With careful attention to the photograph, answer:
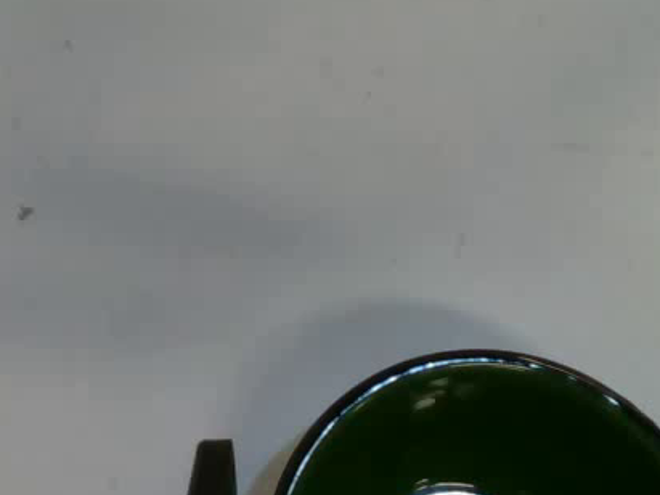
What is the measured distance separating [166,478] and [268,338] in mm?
57

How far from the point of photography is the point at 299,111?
1.180ft

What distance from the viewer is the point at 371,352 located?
0.323 m

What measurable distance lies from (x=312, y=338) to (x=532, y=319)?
7.5 cm

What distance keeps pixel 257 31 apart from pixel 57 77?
0.077 m

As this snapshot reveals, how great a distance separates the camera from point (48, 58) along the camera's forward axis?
0.359m

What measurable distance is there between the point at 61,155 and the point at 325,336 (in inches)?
4.51

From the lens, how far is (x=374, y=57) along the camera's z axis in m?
0.372

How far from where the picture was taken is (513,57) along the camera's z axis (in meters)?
0.377

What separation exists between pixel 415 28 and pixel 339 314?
121 mm

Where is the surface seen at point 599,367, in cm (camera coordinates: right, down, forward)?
(8.9, 4.0, 32.8)

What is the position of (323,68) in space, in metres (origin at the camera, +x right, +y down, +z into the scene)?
(-0.003, -0.067, 0.368)

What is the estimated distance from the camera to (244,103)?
1.178ft

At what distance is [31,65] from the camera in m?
0.357

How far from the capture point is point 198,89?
0.359m

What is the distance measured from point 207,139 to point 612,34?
0.160 meters

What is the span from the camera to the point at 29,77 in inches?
13.96

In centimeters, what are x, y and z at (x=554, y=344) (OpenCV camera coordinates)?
(7.5, 3.3, 33.0)
